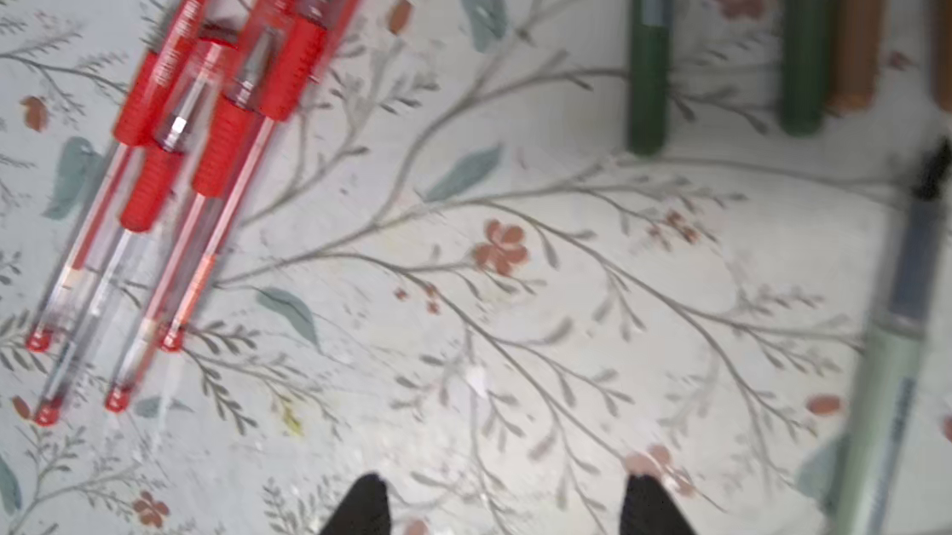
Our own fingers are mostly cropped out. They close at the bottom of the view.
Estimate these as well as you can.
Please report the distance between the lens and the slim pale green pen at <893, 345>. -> The photo places the slim pale green pen at <893, 345> at a depth of 13.7 cm.
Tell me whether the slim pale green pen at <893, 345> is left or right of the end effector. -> Relative to the end effector, the slim pale green pen at <893, 345> falls on the right.
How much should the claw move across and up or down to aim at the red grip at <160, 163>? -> Aligning the claw with the red grip at <160, 163> in the tool frame takes 11.1 cm to the left and 1.4 cm up.
